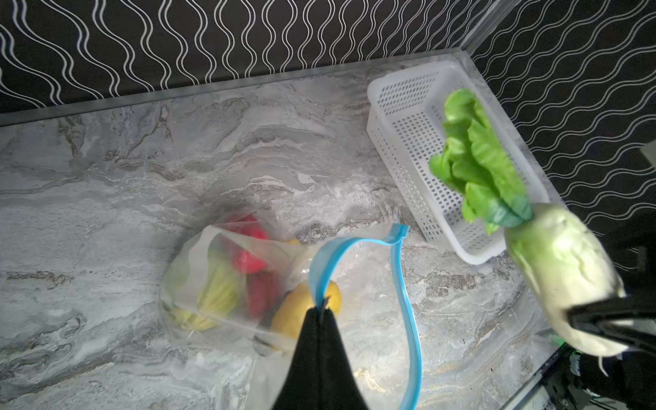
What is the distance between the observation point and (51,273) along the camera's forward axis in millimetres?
312

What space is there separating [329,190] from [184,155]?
0.269 meters

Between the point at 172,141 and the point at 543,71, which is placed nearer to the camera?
the point at 172,141

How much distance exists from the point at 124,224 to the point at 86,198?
67 mm

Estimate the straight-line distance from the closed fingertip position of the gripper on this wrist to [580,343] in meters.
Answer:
0.219

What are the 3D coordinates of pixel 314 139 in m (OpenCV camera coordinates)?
(-0.017, -0.103, 0.482)

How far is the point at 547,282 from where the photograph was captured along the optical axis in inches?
6.30

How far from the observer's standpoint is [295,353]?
7.1 centimetres

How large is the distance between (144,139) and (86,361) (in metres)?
0.307

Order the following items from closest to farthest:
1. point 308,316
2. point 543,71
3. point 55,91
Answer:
1. point 308,316
2. point 55,91
3. point 543,71

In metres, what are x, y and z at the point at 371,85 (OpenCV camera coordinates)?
(0.091, -0.185, 0.427)

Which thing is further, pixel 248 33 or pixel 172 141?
pixel 248 33

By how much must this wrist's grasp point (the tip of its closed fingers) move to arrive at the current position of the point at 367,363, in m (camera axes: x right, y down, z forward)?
(0.074, 0.210, 0.277)

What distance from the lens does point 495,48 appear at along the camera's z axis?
701mm

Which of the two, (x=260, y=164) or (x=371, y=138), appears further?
(x=371, y=138)

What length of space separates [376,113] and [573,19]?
0.573 m

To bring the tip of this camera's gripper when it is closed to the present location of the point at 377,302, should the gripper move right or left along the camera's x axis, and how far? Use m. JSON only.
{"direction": "right", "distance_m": 0.098}

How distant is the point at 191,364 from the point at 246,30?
1.714 ft

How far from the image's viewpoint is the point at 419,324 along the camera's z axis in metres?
0.411

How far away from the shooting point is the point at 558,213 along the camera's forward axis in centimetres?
15.2

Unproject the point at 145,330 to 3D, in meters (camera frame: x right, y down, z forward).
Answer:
(-0.245, 0.181, 0.317)

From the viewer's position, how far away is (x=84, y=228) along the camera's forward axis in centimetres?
33.7

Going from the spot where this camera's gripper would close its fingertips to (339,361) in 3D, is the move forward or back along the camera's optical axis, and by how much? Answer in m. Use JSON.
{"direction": "back", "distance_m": 0.026}

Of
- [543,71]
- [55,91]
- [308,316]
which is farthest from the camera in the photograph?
[543,71]

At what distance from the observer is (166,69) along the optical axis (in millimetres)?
430

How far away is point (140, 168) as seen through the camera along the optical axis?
382 millimetres

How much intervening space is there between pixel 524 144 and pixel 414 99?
378 millimetres
